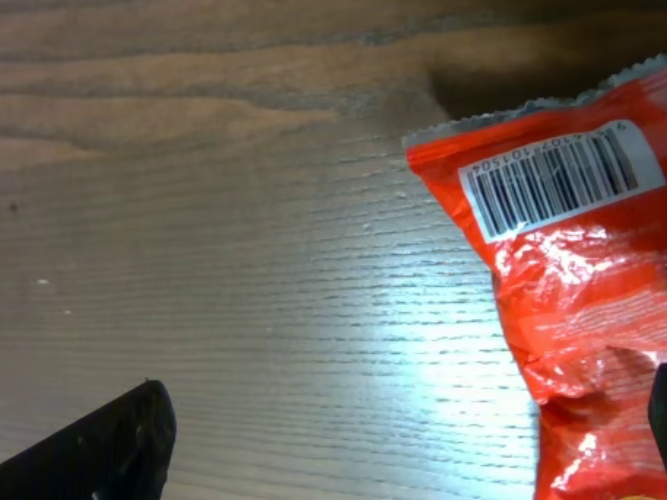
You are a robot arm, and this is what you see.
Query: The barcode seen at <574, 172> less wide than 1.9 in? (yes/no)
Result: yes
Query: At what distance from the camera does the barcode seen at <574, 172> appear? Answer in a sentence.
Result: The camera sees the barcode seen at <574, 172> at a depth of 11.3 cm.
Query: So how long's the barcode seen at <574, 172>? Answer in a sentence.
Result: Based on the photo, the length of the barcode seen at <574, 172> is estimated at 4.4 cm.
